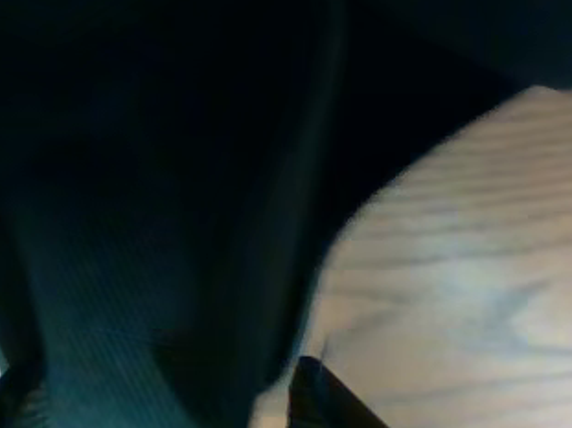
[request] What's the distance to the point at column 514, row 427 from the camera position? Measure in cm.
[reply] about 32.2 centimeters
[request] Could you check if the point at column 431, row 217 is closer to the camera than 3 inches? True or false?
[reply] false
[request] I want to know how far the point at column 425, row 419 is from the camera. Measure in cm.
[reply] about 28.2 centimeters
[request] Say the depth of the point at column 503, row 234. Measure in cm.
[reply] about 24.3 centimeters
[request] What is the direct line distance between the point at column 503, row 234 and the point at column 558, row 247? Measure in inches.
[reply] about 1.4 inches
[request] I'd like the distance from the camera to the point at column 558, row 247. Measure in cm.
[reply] about 26.4 centimeters
